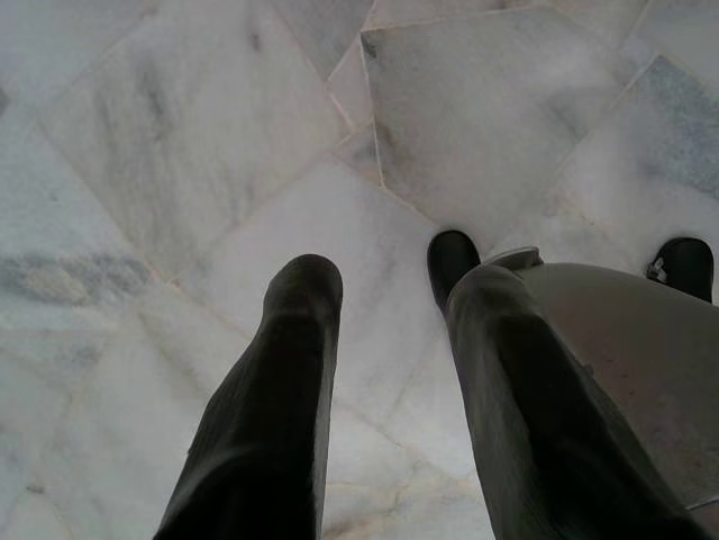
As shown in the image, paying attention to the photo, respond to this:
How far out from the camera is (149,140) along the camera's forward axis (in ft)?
2.175

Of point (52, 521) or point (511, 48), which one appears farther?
point (52, 521)

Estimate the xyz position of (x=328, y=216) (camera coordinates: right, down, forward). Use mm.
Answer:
(-49, -78, 644)

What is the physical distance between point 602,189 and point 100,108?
2.363 ft

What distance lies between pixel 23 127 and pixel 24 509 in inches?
24.39

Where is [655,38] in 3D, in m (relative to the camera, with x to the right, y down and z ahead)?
(0.373, -0.298, 0.578)

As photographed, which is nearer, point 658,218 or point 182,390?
point 658,218

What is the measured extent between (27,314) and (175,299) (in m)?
0.252

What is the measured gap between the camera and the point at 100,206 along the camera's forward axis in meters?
0.683

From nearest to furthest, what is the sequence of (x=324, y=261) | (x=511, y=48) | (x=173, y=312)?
(x=324, y=261), (x=511, y=48), (x=173, y=312)

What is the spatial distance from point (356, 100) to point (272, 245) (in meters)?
0.234

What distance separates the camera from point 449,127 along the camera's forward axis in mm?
614

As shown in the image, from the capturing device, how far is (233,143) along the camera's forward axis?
648mm

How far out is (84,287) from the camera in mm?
700

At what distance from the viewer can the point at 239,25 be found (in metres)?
0.629

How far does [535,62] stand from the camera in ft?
1.953

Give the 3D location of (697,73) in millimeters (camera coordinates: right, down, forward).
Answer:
(425, -253, 578)

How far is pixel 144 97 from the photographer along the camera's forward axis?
0.657 metres

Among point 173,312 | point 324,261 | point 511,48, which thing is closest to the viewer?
point 324,261

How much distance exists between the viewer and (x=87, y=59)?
660 millimetres

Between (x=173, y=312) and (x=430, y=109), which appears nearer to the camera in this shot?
(x=430, y=109)

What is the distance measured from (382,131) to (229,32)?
0.256m

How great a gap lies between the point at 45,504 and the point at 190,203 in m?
0.565
